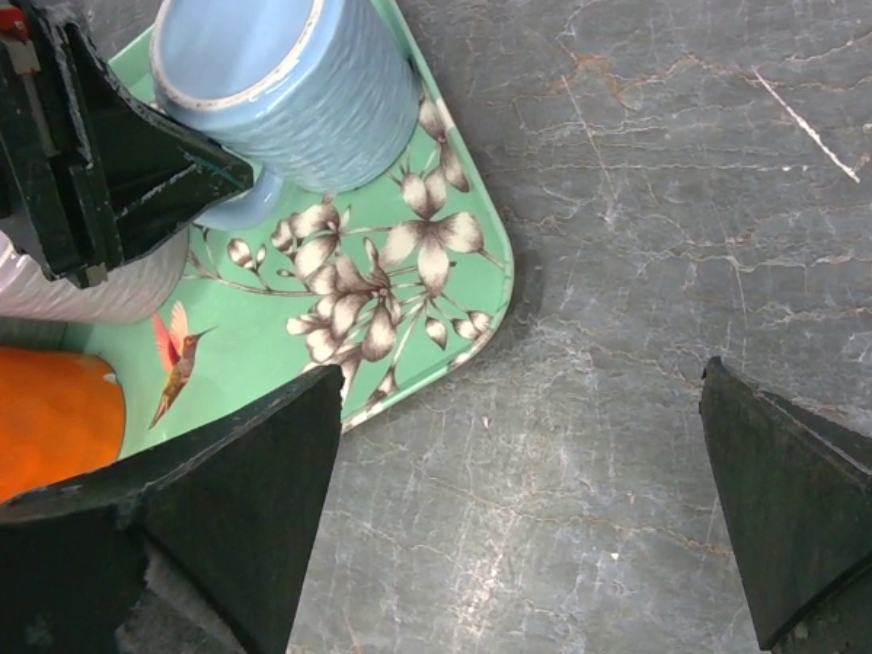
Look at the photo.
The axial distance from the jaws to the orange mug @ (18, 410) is 77 mm.
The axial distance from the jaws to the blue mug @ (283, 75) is 150 mm.
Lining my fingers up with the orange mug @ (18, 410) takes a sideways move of 255 mm left.
